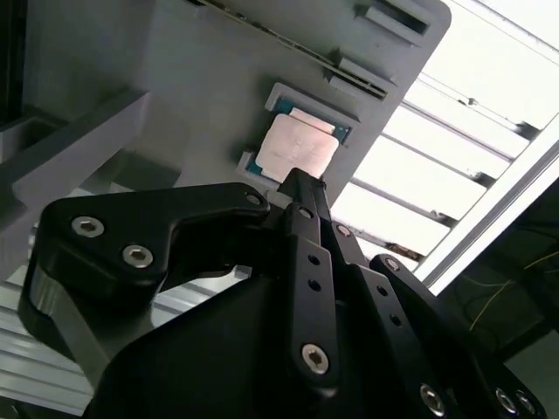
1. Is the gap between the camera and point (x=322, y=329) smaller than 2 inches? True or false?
false
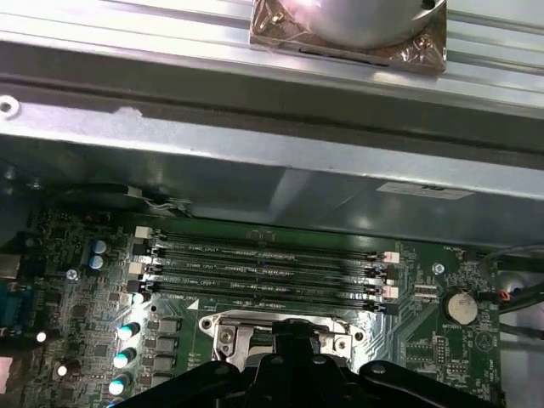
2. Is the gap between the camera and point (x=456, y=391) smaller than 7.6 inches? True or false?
true
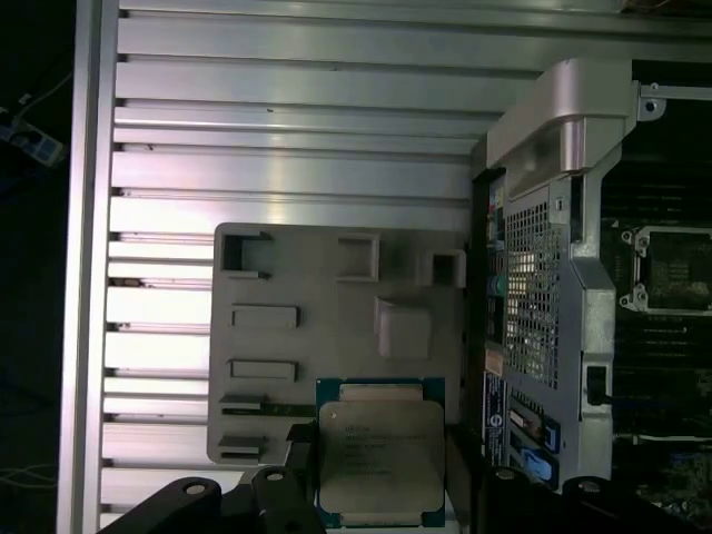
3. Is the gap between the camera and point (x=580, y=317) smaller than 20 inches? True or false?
true
